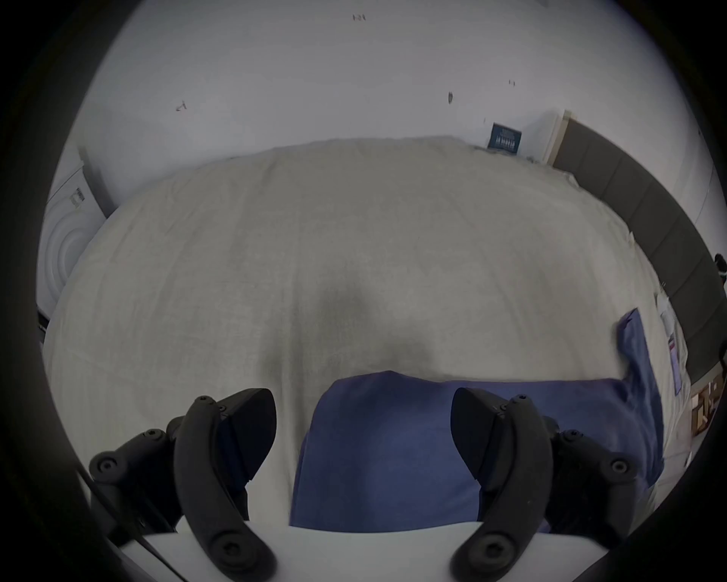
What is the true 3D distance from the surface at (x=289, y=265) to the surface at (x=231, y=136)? Around 729 millimeters.
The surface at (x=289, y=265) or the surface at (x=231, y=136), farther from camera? I'd go with the surface at (x=231, y=136).
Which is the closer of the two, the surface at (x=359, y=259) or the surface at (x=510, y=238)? Pretty sure it's the surface at (x=359, y=259).
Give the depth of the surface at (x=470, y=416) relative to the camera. Its depth is about 80 millimeters.
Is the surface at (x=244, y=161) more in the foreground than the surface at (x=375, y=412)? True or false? False
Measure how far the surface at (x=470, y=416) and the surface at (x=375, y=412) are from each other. My estimate is 83 millimeters.
